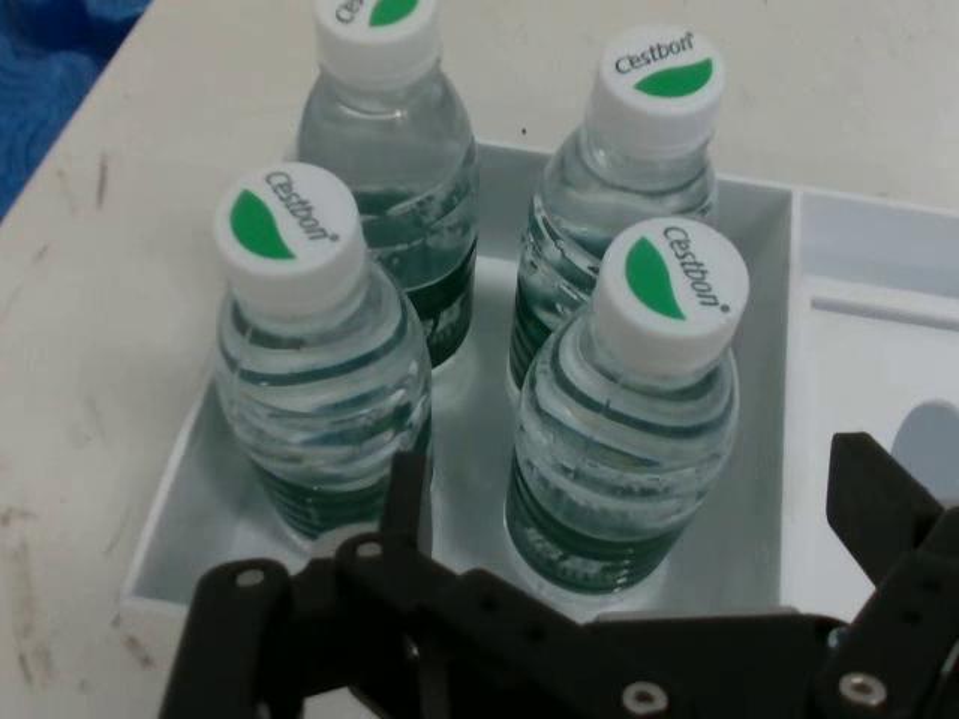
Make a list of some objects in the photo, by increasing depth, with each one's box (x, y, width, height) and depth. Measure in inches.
1. clear plastic water bottle: [506, 219, 243, 376], 8.5 in
2. clear plastic water bottle: [214, 163, 218, 376], 8.7 in
3. clear plastic water bottle: [509, 25, 216, 366], 9.0 in
4. clear plastic water bottle: [297, 0, 181, 367], 9.5 in
5. white plastic tray: [124, 145, 835, 474], 12.5 in
6. blue fabric: [0, 0, 148, 220], 20.7 in

